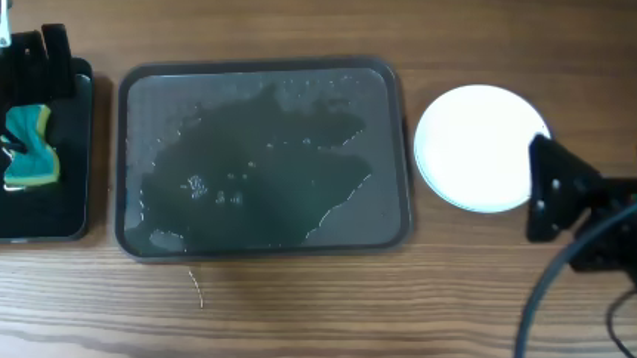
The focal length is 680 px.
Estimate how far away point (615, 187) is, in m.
0.430
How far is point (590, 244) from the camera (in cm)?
44.4
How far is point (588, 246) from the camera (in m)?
0.445
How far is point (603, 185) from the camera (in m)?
0.432
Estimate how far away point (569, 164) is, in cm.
44.5
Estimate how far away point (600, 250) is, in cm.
45.1
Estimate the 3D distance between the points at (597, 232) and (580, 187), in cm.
3.4
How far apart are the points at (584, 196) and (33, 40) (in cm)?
47.1
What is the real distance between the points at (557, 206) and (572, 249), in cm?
3.8
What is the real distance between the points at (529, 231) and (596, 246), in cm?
4.4
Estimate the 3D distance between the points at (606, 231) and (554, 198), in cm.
3.7
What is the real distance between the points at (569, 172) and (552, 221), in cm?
3.7
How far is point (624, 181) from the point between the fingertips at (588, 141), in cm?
9.0
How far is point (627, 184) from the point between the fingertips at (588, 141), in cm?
9.2
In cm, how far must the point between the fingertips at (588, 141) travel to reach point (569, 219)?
9.6
